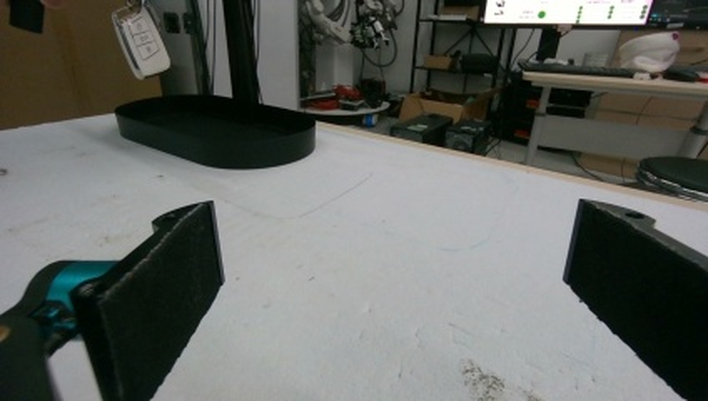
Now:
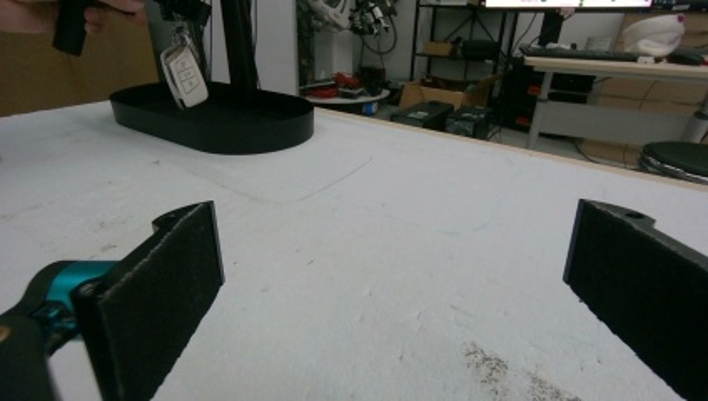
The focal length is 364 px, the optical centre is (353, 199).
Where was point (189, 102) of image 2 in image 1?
moved
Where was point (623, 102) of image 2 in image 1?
[621, 117]
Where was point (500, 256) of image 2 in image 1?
[497, 273]
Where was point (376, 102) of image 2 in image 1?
[376, 114]
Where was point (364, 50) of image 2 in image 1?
[365, 63]
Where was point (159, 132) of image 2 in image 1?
[163, 146]
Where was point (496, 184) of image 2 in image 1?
[494, 201]
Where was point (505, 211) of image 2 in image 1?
[502, 228]
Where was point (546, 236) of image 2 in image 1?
[543, 253]
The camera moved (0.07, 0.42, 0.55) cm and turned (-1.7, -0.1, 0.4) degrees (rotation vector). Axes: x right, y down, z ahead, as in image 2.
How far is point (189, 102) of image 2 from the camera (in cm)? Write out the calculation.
Same point in image 1: it moved, so can't triangulate
Depth by eye ≈ 38.4 cm
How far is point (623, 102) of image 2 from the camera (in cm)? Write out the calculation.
Same point in image 1: (621, 117)
Lens distortion: small
Without the rotation = (621, 117) rotated by (1.7, 0.1, -0.4) degrees = (623, 104)
Disparity in y = 104 − 102 = 2 px, too small to triangulate
Depth by eye ≈ 183.7 cm
